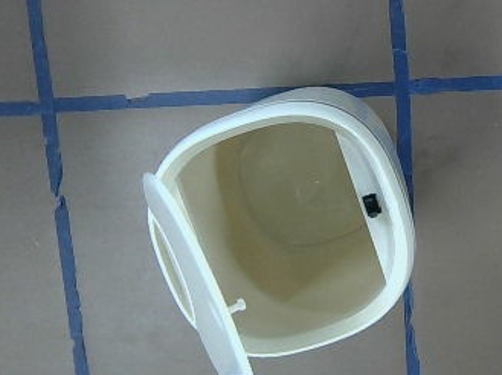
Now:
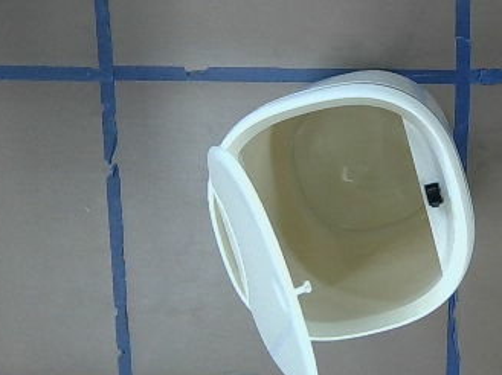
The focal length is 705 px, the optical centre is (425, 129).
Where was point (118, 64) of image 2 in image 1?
[58, 97]
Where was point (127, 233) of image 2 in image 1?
[79, 265]
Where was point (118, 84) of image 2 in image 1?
[59, 116]
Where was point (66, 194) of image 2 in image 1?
[14, 229]
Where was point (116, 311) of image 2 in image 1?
[73, 343]
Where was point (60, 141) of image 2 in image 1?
[4, 176]
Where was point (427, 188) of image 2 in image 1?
[365, 199]
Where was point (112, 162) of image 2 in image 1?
[58, 194]
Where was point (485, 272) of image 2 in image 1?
[438, 277]
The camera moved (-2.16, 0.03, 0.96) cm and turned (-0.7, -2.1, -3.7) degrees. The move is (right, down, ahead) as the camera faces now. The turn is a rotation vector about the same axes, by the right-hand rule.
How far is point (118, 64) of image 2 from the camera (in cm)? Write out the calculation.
In image 1: (58, 97)
Lens distortion: small
Corrected for the turn = (58, 97) rotated by (0.7, 2.1, 3.7) degrees = (93, 67)
Disparity in x = 93 - 118 = -25 px
Pixels from centre = 93 - 425 = -332 px
Depth = (focal length * move right - pixels from centre * move ahead) / disparity = (705 * (-2.16) - (-332) * 0.96) / (-25) = (-1522.8 - (-318.72)) / (-25) = -1204.08 / (-25) = 48.2 cm
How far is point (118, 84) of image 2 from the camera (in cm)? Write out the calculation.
In image 1: (59, 116)
Lens distortion: small
Corrected for the turn = (59, 116) rotated by (0.7, 2.1, 3.7) degrees = (93, 85)
Disparity in x = 93 - 118 = -25 px
Pixels from centre = 93 - 425 = -332 px
Depth = (focal length * move right - pixels from centre * move ahead) / disparity = (705 * (-2.16) - (-332) * 0.96) / (-25) = (-1522.8 - (-318.72)) / (-25) = -1204.08 / (-25) = 48.2 cm
